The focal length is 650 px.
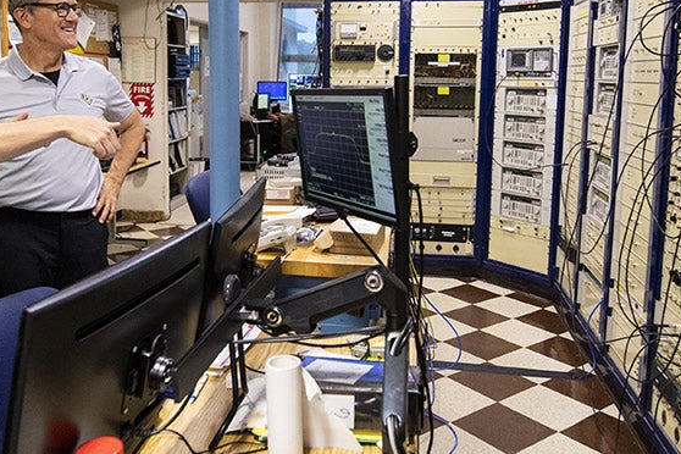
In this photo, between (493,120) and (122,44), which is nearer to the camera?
(493,120)

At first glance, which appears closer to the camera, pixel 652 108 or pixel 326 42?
pixel 652 108

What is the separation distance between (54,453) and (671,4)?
8.07ft

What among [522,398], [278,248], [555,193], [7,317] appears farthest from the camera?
[555,193]

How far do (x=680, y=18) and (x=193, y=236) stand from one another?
2.04 metres

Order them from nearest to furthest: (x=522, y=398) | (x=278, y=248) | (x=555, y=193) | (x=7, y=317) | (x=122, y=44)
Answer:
(x=7, y=317) < (x=278, y=248) < (x=522, y=398) < (x=555, y=193) < (x=122, y=44)

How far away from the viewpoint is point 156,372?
964mm

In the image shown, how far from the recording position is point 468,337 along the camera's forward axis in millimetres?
3720

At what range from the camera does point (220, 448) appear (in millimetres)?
1251

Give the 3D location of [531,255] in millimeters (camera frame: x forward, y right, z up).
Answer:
(4495, 1290, -175)

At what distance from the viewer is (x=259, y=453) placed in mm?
1232

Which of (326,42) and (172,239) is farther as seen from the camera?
(326,42)

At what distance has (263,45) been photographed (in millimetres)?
10655

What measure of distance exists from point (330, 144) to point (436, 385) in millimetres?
1861

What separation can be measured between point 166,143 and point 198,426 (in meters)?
5.55

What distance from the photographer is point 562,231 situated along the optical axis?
4.17 meters

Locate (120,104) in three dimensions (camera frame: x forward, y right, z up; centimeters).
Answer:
(260, -91, 51)

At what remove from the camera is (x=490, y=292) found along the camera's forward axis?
4.56 meters

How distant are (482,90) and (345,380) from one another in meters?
3.54

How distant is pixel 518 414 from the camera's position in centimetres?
294

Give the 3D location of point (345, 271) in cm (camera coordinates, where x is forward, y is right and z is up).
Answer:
(209, 1, -13)

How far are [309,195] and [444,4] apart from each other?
3.07 m

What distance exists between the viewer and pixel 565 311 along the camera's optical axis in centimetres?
406
